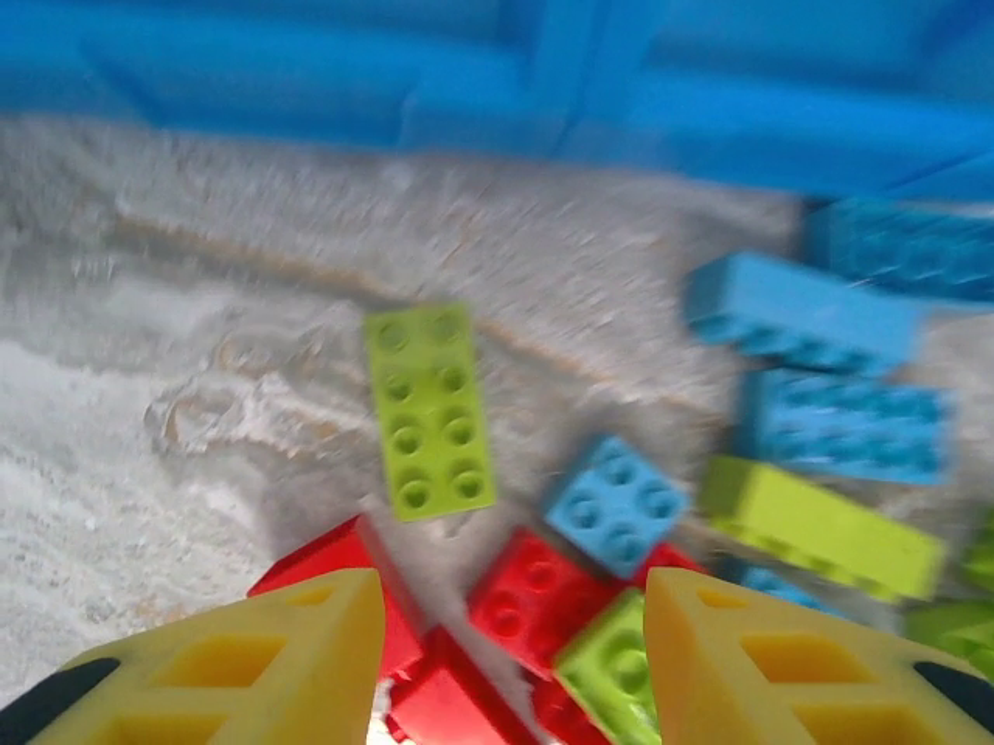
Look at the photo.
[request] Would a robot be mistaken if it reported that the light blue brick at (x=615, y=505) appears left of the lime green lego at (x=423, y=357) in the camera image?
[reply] yes
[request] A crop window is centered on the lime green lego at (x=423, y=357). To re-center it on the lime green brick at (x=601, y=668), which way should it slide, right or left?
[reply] right
